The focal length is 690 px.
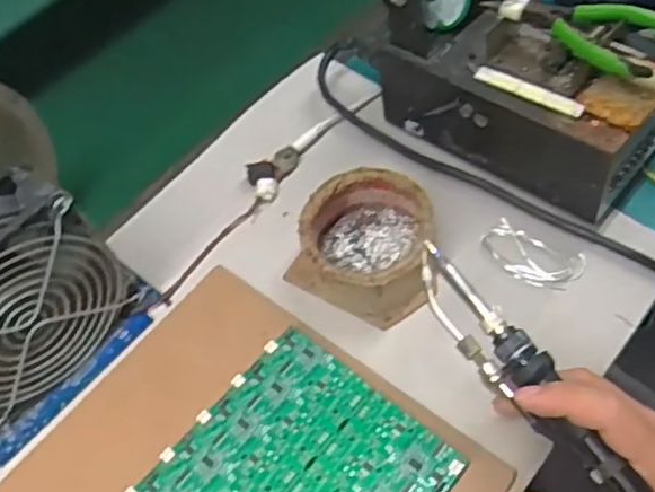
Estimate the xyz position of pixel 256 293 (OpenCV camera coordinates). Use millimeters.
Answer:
(-46, 32, 467)

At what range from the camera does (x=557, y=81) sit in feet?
1.394

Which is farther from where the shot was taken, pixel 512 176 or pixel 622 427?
pixel 512 176

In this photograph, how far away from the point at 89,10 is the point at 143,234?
0.314 m

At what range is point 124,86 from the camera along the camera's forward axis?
1.964 ft

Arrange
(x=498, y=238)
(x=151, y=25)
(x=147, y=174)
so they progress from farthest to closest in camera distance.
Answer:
(x=151, y=25)
(x=147, y=174)
(x=498, y=238)

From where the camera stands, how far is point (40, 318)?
40.8cm

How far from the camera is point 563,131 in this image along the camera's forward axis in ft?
1.314

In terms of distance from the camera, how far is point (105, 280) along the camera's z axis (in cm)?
43.6

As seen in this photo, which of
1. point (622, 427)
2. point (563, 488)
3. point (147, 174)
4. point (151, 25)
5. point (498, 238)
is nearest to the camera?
point (622, 427)

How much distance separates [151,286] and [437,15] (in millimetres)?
260

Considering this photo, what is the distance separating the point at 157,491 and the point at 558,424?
0.223 metres

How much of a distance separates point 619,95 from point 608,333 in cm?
14.4

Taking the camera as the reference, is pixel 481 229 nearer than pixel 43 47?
Yes

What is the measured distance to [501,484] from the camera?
371 millimetres

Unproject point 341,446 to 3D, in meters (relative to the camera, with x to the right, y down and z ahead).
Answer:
(0.008, 0.113, 0.392)

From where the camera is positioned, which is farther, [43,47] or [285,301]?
[43,47]

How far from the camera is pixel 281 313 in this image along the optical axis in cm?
46.1

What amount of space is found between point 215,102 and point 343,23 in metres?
0.132

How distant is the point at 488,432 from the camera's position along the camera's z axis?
39.6 cm

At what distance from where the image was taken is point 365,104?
53.0cm

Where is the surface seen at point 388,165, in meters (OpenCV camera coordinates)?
(0.045, -0.059, 0.510)

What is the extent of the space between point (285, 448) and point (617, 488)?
180 mm
